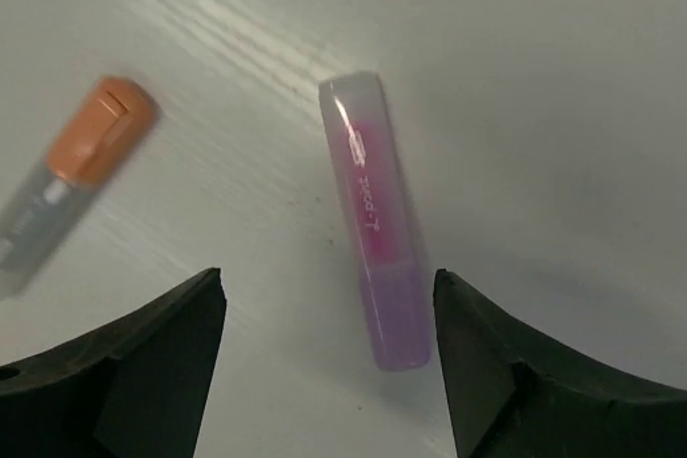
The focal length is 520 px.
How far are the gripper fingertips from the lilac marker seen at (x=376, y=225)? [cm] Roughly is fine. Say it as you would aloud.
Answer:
Six centimetres
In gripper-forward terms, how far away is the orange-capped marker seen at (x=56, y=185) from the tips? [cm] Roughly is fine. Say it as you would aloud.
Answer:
Seven centimetres
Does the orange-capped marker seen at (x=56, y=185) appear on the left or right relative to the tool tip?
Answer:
Left
